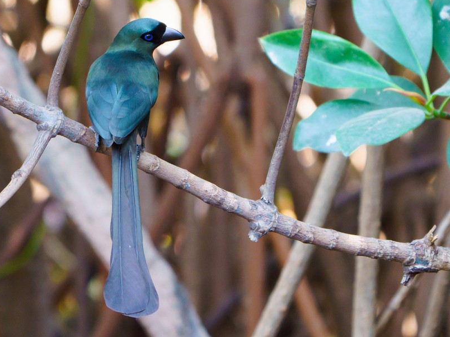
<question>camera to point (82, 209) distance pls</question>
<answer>1.004 metres</answer>
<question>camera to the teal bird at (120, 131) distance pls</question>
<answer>0.818 metres</answer>
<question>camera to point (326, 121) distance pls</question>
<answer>0.791 metres</answer>
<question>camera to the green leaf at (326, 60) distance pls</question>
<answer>0.794 metres</answer>
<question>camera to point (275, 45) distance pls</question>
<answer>0.820 metres</answer>
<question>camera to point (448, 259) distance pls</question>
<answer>0.700 metres</answer>
